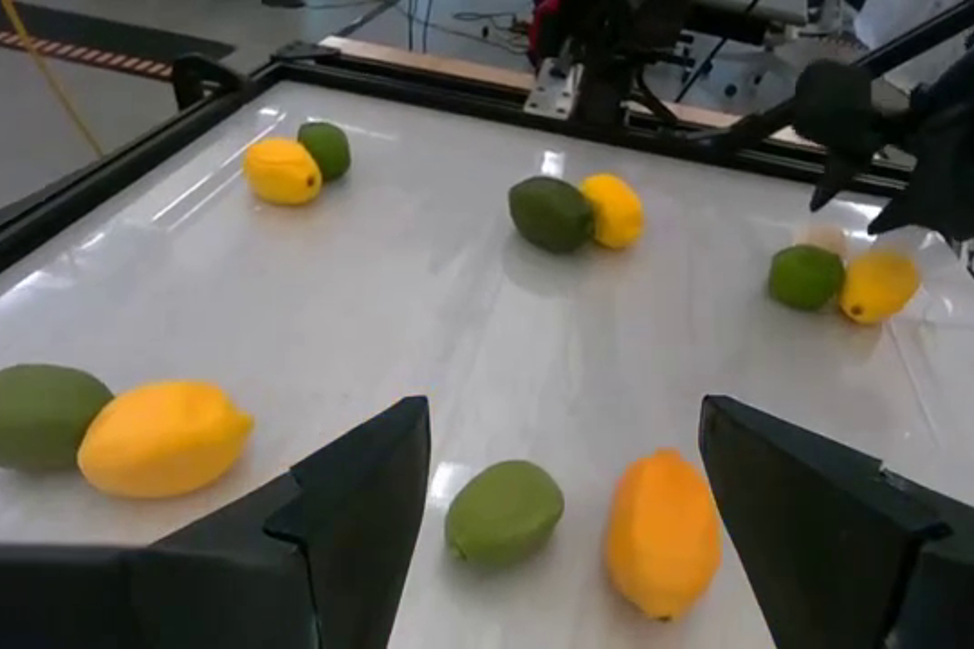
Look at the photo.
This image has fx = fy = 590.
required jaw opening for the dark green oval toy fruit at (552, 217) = 6.3 centimetres.
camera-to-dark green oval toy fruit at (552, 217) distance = 44.6 centimetres.
